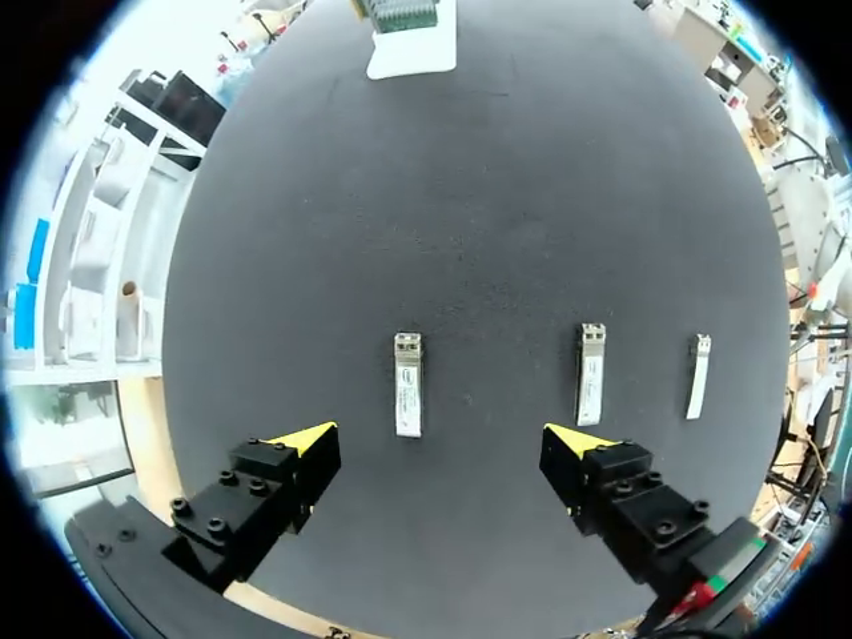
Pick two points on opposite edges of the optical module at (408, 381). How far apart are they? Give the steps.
Physical size ≈ 5.8 cm
Edges: (408, 333), (408, 437)
Size in the image = 437 - 333 = 104 px
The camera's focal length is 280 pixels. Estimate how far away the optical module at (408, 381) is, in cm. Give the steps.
Depth = focal length · physical size / size in the image = 280 · 5.8 / 104 = 15.6 cm
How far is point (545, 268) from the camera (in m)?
0.15
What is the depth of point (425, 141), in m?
0.16
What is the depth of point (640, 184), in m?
0.14
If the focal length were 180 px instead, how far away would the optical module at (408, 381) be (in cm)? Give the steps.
Depth = focal length · physical size / size in the image = 180 · 5.8 / 104 = 10.0 cm
